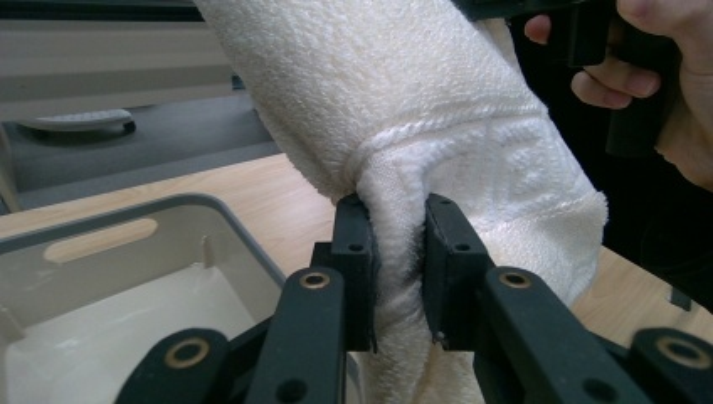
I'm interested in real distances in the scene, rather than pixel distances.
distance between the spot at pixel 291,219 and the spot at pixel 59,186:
53.7 in
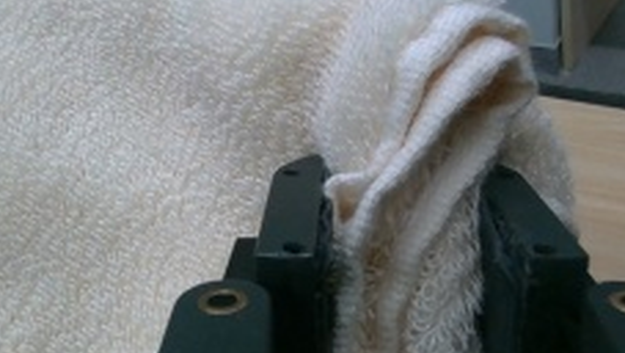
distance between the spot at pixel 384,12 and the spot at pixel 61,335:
3.7 in
